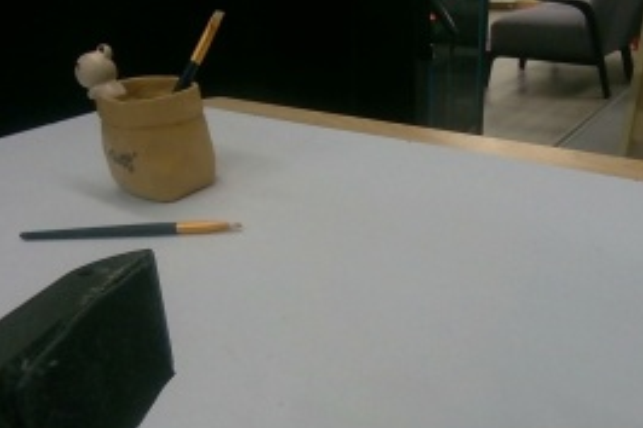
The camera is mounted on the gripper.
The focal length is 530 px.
The vector from the tan sack-shaped holder at (158, 139) to the chair at (574, 32) has a length of 10.5 feet.
Depth comparison of the tan sack-shaped holder and the chair: the farther is the chair.
